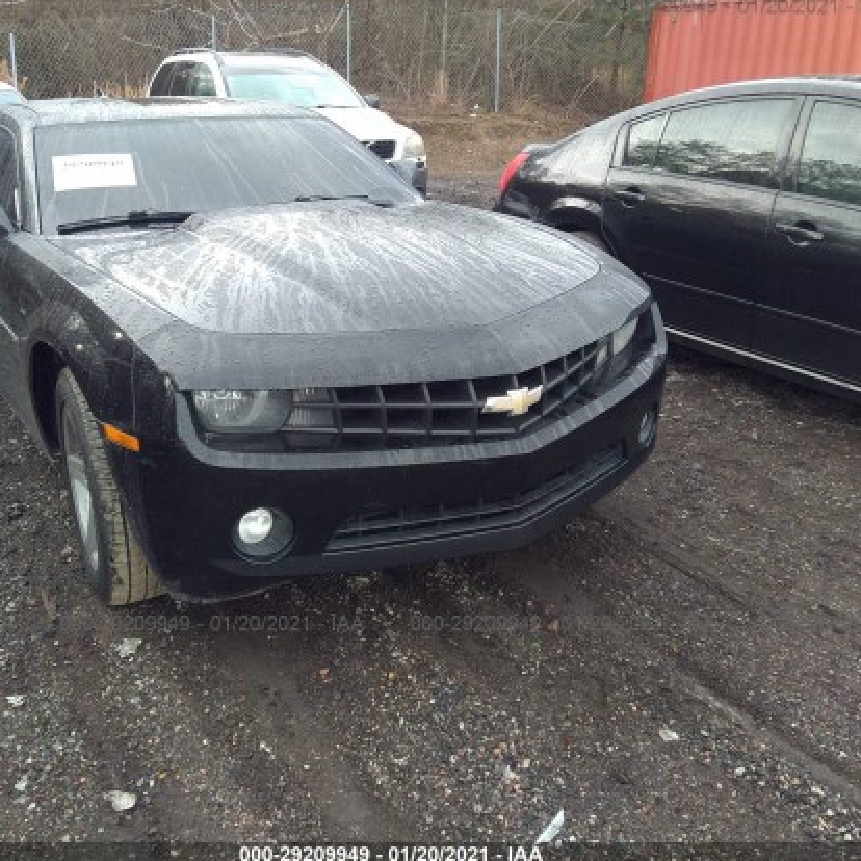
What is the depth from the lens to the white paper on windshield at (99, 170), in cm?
366.8
